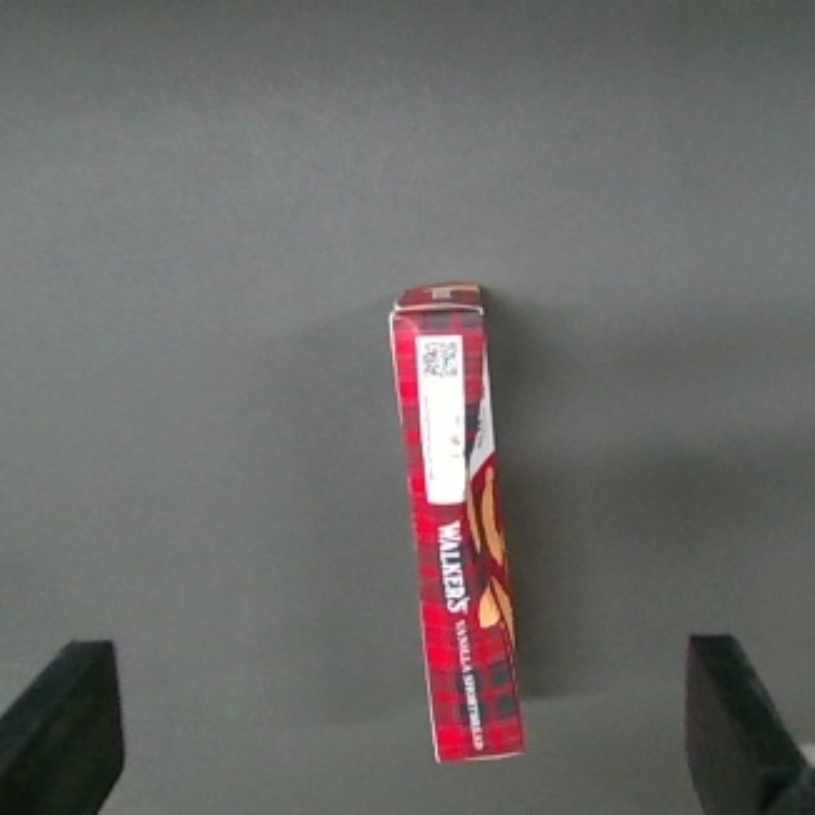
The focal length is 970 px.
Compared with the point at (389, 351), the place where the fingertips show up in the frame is lower.
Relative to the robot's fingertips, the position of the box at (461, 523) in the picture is higher.
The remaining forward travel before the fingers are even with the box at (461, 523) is 25.0 cm.
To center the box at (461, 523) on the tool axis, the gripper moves 1.1 cm to the right and 7.3 cm down.
